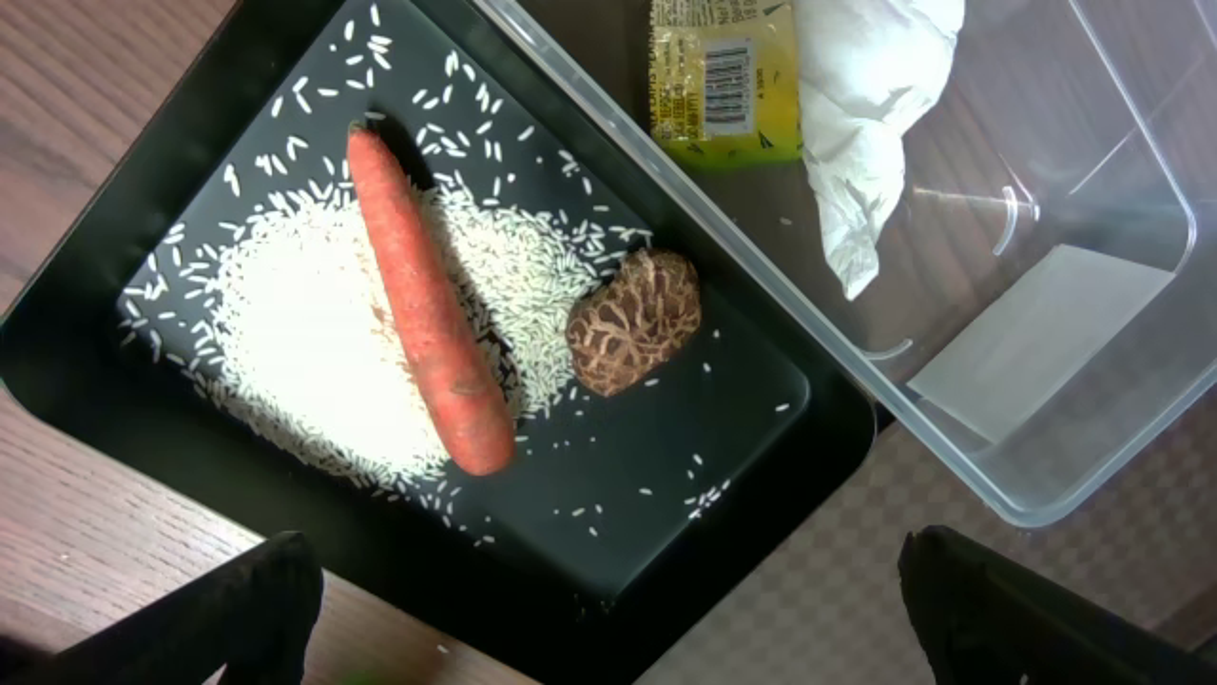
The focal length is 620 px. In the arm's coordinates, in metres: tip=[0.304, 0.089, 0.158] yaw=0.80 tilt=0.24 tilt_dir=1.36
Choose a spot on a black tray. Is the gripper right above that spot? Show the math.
Black tray: pixel (573, 602)
Where the gripper would land: (527, 295)
Gap right in the picture ≈ 0.018 m
Gap up in the picture ≈ -0.161 m
Picture right, in the arm's axes = (cos(yaw), sin(yaw)) = (cos(0.80), sin(0.80)) = (0.697, 0.717)
Picture up, in the arm's axes = (-sin(yaw), cos(yaw)) = (-0.717, 0.697)
Move = gap right · picture right + gap up · picture up = 0.018 · (0.697, 0.717) + (-0.161) · (-0.717, 0.697) = (0.128, -0.099) m
Goal = tip + move = (0.304, 0.089) + (0.128, -0.099) = (0.432, -0.010) m
Distance to move = √(0.128² + (-0.099)²) = 0.162 m
Lined up (within 0.02 m)? 0.162 ≥ 0.02, so no
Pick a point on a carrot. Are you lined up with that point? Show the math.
Carrot: pixel (459, 389)
Where the gripper would land: (527, 295)
Gap right in the picture ≈ -0.028 m
Gap up in the picture ≈ -0.029 m
Picture right, in the arm's axes = (cos(yaw), sin(yaw)) = (cos(0.80), sin(0.80)) = (0.697, 0.717)
Picture up, in the arm's axes = (-sin(yaw), cos(yaw)) = (-0.717, 0.697)
Move = gap right · picture right + gap up · picture up = -0.028 · (0.697, 0.717) + (-0.029) · (-0.717, 0.697) = (0.001, -0.040) m
Goal = tip + move = (0.304, 0.089) + (0.001, -0.040) = (0.305, 0.049) m
Distance to move = √(0.001² + (-0.040)²) = 0.040 m
Lined up (within 0.02 m)? 0.040 ≥ 0.02, so no
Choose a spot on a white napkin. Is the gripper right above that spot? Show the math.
White napkin: pixel (877, 44)
Where the gripper would land: (527, 295)
Gap right in the picture ≈ 0.124 m
Gap up in the picture ≈ 0.094 m
Picture right, in the arm's axes = (cos(yaw), sin(yaw)) = (cos(0.80), sin(0.80)) = (0.697, 0.717)
Picture up, in the arm's axes = (-sin(yaw), cos(yaw)) = (-0.717, 0.697)
Move = gap right · picture right + gap up · picture up = 0.124 · (0.697, 0.717) + 0.094 · (-0.717, 0.697) = (0.019, 0.154) m
Goal = tip + move = (0.304, 0.089) + (0.019, 0.154) = (0.323, 0.243) m
Distance to move = √(0.019² + 0.154²) = 0.155 m
Lined up (within 0.02 m)? 0.155 ≥ 0.02, so no
